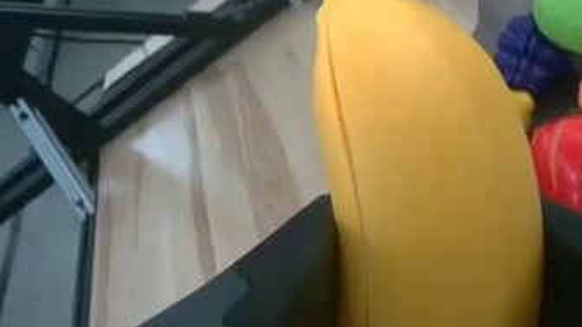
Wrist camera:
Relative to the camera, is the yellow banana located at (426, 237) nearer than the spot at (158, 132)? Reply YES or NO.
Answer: YES
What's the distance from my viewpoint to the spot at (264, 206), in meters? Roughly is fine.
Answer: approximately 0.49 m
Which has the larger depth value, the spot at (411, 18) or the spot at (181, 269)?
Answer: the spot at (181, 269)
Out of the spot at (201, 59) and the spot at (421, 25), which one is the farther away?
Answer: the spot at (201, 59)
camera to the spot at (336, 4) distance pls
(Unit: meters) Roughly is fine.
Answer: approximately 0.09 m
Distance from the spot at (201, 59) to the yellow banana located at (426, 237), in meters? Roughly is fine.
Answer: approximately 0.63 m
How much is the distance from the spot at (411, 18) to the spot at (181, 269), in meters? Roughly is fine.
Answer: approximately 0.45 m
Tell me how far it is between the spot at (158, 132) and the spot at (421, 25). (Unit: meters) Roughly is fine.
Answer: approximately 0.61 m
